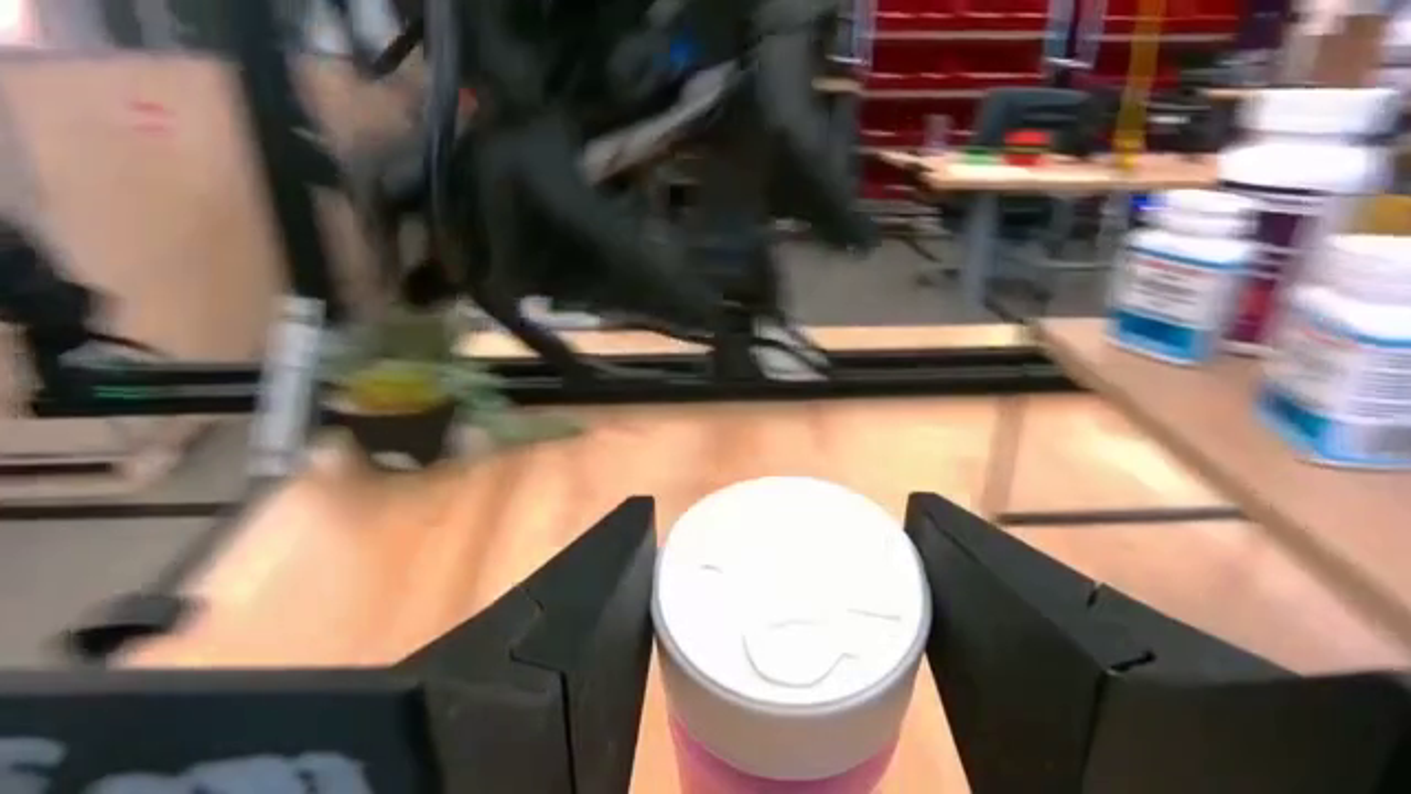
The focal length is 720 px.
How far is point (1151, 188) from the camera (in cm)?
221.5
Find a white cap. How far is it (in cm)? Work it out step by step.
Location: (788, 594)
Edges: (655, 635), (927, 635)
Apparent size = 927 − 655 = 272 px
Physical size ≈ 3.3 cm
Distance from the camera = focal length × physical size ÷ apparent size = 720 × 3.3 ÷ 272 = 8.7 cm
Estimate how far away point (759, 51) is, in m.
0.25
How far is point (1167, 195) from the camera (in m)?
0.37
